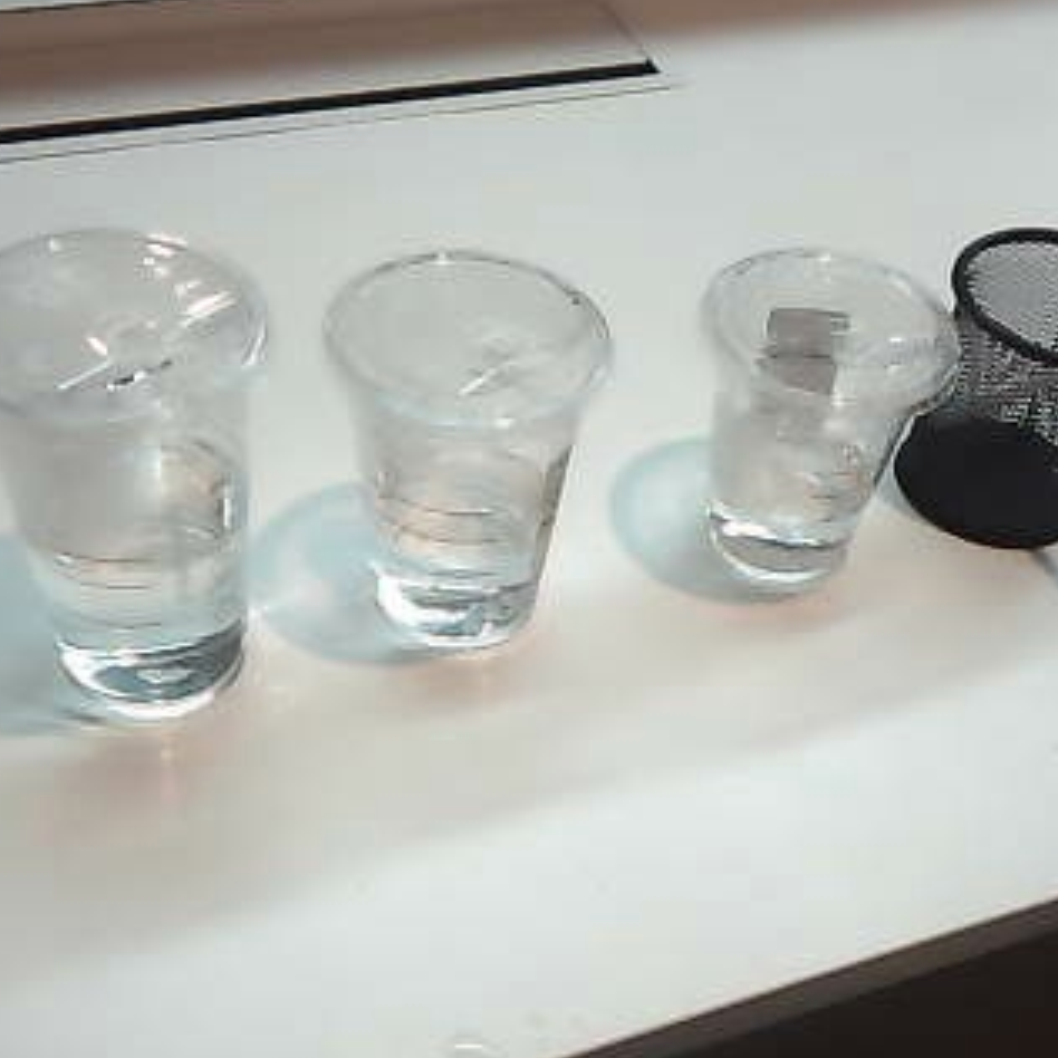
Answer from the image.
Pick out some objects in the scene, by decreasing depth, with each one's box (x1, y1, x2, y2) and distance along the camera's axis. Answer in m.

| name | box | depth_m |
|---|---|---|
| clear plastic cup | [706, 251, 958, 589] | 0.549 |
| clear plastic cup | [325, 251, 609, 650] | 0.493 |

